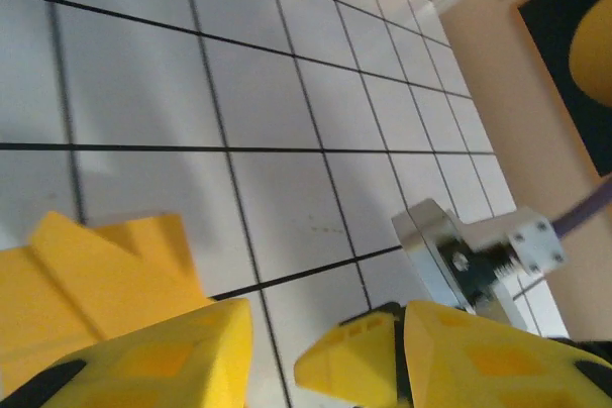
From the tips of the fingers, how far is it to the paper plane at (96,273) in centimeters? 16.3 cm
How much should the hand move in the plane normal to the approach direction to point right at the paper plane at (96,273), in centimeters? left by 11.8 cm / down by 6.5 cm
